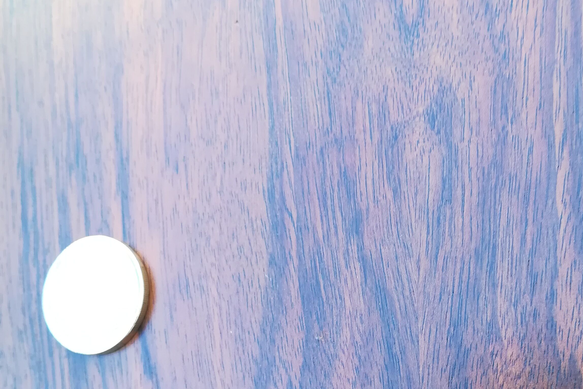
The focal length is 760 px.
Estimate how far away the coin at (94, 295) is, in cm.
15.0
